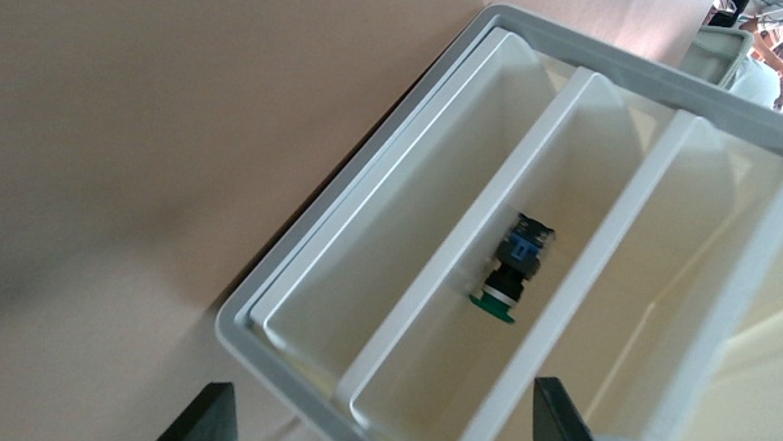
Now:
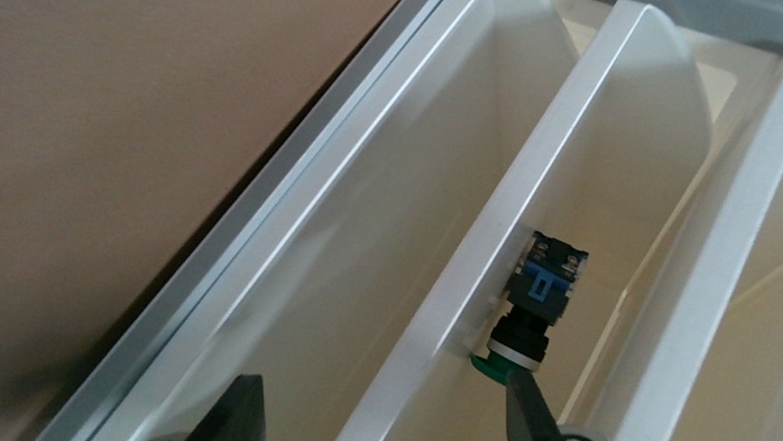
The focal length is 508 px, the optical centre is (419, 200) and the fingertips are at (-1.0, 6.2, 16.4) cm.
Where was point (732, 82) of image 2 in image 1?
[653, 123]
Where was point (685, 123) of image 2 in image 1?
[624, 146]
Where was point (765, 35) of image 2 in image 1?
[665, 98]
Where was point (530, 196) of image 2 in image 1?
[505, 194]
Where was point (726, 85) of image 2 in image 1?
[649, 124]
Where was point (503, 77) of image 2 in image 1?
[506, 104]
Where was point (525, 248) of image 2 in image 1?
[512, 224]
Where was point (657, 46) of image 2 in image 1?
[602, 96]
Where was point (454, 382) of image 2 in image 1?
[457, 312]
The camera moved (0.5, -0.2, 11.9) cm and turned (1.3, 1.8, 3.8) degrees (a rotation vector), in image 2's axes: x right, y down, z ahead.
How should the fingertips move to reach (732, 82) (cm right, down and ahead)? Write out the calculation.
In image 1: (653, 123)
Lens distortion: small
Without the rotation = (653, 123) rotated by (-1.3, -1.8, -3.8) degrees = (628, 121)
Disparity in x = 628 - 732 = -104 px
Pixels from centre = 628 - 419 = 209 px
Depth = (focal length * move right - pixels from centre * move ahead) / disparity = (508 * 0.5 - 209 * 11.9) / (-104) = (254 - 2487.1) / (-104) = -2233.1 / (-104) = 21.5 cm
Right of the camera: about 13.5 cm
Down from the camera: about -5.0 cm
From the fingertips = (right, down, depth) - fingertips = (13.5, -5.0, 21.5) - (-1.0, 6.2, 16.4) = (14.5, -11.2, 5.1) cm
Is that point where the fingertips would close? no
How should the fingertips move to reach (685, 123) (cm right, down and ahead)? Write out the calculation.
In image 1: (624, 146)
Lens distortion: small
Without the rotation = (624, 146) rotated by (-1.3, -1.8, -3.8) degrees = (602, 145)
Disparity in x = 602 - 685 = -83 px
Pixels from centre = 602 - 419 = 183 px
Depth = (focal length * move right - pixels from centre * move ahead) / disparity = (508 * 0.5 - 183 * 11.9) / (-83) = (254 - 2177.7) / (-83) = -1923.7 / (-83) = 23.2 cm
Right of the camera: about 12.3 cm
Down from the camera: about -3.6 cm
From the fingertips = (right, down, depth) - fingertips = (12.3, -3.6, 23.2) - (-1.0, 6.2, 16.4) = (13.3, -9.8, 6.8) cm
Is that point where the fingertips would close? no
